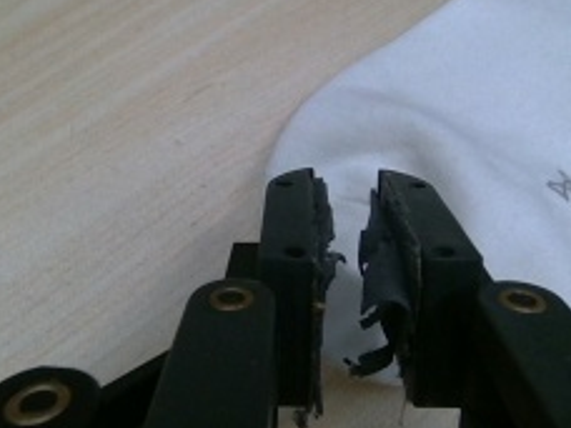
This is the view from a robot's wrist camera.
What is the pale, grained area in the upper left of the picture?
A wood-grain surface
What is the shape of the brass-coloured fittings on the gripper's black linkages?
Round, ring-shaped
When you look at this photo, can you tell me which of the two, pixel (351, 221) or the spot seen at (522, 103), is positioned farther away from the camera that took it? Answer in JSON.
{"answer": "spot seen at (522, 103)"}
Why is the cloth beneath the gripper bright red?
The cloth is not bright red; it is white.
